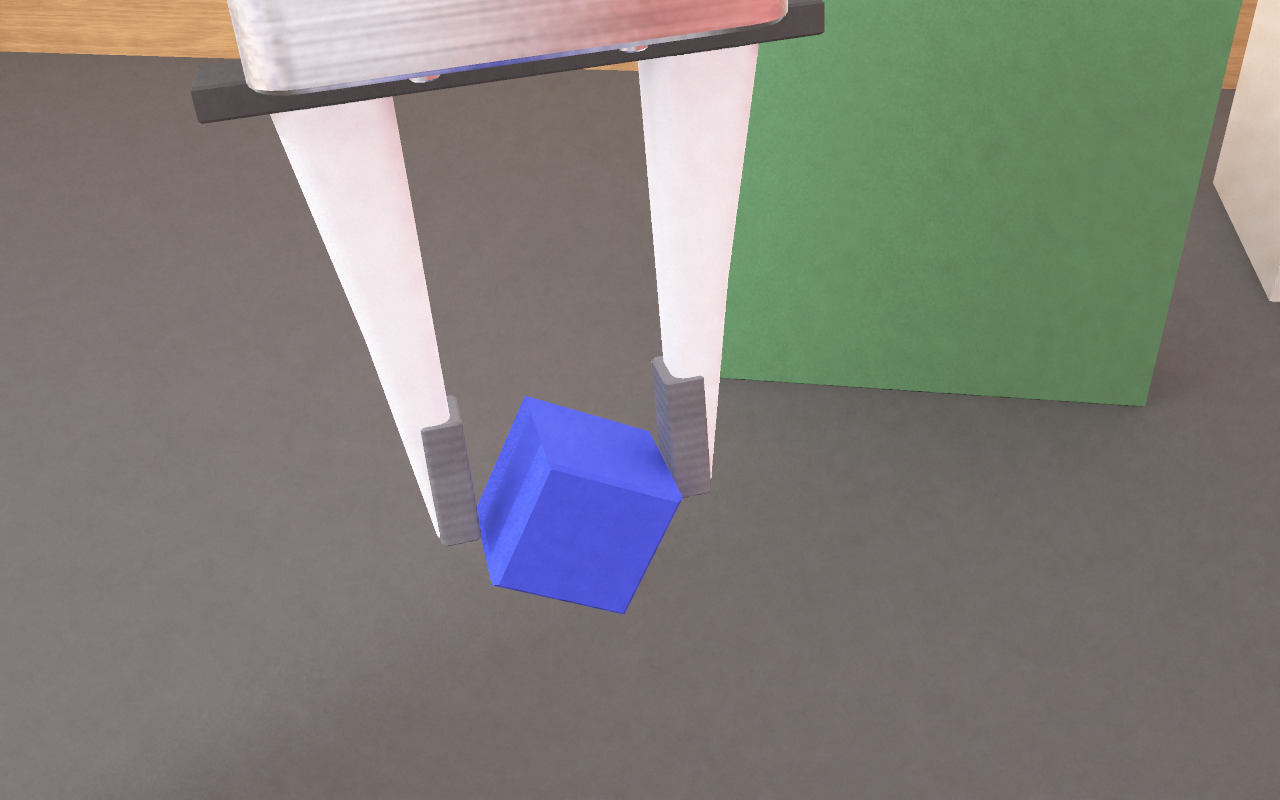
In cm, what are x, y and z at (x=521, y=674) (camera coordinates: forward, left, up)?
(145.7, 13.7, -31.7)

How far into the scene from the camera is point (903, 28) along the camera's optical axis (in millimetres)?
1602

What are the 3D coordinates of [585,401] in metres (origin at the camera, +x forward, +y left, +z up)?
(1.912, 0.082, -0.002)

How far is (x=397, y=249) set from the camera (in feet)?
0.732

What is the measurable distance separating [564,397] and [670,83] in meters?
1.707

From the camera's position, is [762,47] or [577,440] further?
[762,47]

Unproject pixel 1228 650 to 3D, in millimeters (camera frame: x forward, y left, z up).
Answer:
(1457, -678, -289)

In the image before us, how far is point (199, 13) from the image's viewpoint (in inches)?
125.28

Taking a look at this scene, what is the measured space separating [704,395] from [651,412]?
5.348 feet

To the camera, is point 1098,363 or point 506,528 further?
point 1098,363

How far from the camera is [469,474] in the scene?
249mm

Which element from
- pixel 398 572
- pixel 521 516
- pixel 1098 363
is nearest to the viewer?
pixel 521 516

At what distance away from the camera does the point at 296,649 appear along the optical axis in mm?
1501

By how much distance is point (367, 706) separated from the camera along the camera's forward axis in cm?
142.4

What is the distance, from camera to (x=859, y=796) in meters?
1.304

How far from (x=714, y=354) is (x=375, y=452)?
162.2cm

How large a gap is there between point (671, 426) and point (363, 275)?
69 mm

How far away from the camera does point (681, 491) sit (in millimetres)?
262

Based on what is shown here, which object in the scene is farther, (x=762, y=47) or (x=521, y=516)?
(x=762, y=47)

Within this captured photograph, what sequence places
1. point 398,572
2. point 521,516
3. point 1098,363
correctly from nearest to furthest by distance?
point 521,516 < point 398,572 < point 1098,363

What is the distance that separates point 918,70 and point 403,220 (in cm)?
151.6

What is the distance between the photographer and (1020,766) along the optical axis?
1330 mm

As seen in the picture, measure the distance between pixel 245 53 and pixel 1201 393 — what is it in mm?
1915
